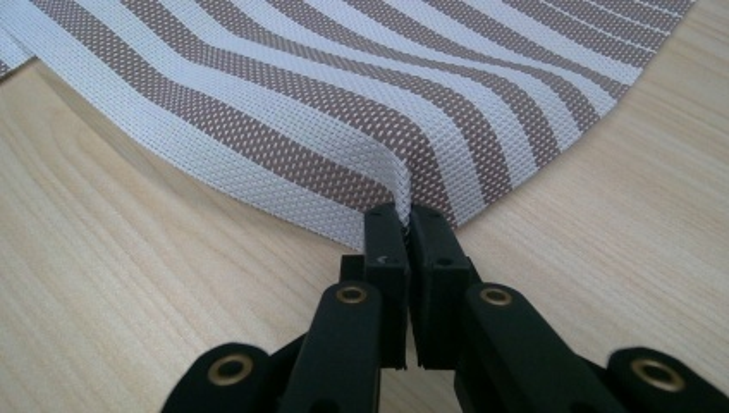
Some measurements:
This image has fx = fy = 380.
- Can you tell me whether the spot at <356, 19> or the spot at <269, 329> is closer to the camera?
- The spot at <269, 329>
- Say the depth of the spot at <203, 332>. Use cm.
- Approx. 11.3 centimeters
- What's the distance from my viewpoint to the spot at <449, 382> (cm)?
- Approx. 10.8 centimeters
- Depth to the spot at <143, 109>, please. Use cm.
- Approx. 12.5 centimeters
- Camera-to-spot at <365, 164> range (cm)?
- Approx. 10.4 centimeters
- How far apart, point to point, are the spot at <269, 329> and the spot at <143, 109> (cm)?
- Approx. 8.4 centimeters
